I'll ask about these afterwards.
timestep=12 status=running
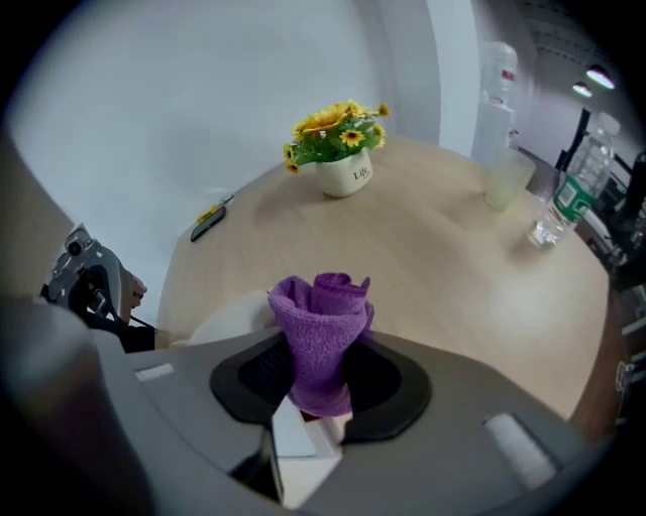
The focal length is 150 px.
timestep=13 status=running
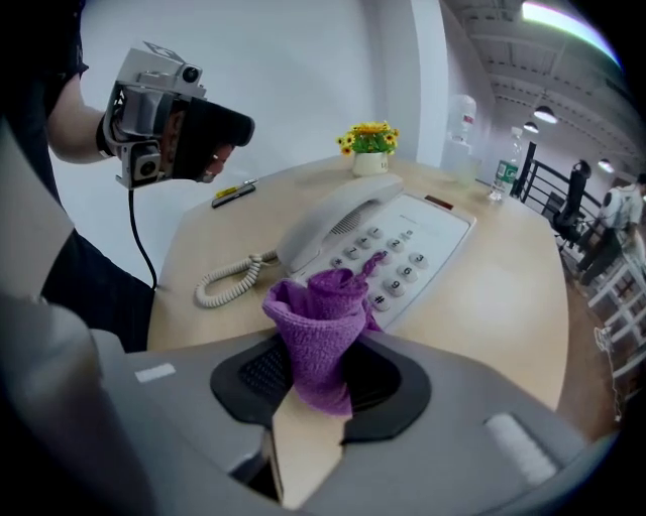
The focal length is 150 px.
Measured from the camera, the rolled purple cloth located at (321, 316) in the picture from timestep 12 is 6.8 centimetres away.
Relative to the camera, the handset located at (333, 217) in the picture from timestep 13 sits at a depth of 16.4 centimetres.
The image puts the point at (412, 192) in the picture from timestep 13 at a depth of 19.0 centimetres.
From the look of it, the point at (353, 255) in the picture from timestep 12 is 23.0 centimetres from the camera.
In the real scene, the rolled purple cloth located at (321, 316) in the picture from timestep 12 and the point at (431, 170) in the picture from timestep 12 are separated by 40.4 centimetres, point to point.
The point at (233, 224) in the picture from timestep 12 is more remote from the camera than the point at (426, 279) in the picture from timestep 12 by 23.8 centimetres.
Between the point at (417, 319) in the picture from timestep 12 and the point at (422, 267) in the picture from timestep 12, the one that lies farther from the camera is the point at (422, 267) in the picture from timestep 12.
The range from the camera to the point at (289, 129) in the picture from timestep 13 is 59.1 centimetres.
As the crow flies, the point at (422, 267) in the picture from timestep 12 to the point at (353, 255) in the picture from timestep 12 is 10.0 centimetres.
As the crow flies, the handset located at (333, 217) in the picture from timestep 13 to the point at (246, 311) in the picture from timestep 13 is 15.3 centimetres.
